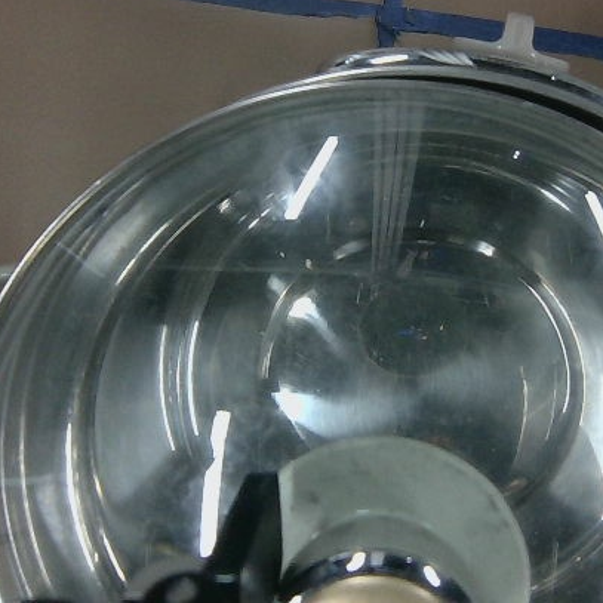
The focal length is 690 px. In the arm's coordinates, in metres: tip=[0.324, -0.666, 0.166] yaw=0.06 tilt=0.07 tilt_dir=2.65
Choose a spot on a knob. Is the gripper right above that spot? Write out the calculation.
Knob: pixel (393, 516)
Spot straight below the gripper: (446, 495)
Gap right in the image ≈ -0.011 m
Gap up in the image ≈ 0.001 m
Image right, in the arm's axes = (cos(yaw), sin(yaw)) = (cos(0.06), sin(0.06)) = (0.998, 0.060)
Image up, in the arm's axes = (-sin(yaw), cos(yaw)) = (-0.060, 0.998)
Move = gap right * image right + gap up * image up = -0.011 * (0.998, 0.060) + 0.001 * (-0.060, 0.998) = (-0.011, 0.000) m
Target = tip + move = (0.324, -0.666) + (-0.011, 0.000) = (0.313, -0.666) m
Length of the move = sqrt((-0.011)^2 + 0.000^2) = 0.011 m
Lined up (within 0.02 m)? 0.011 < 0.02, so yes
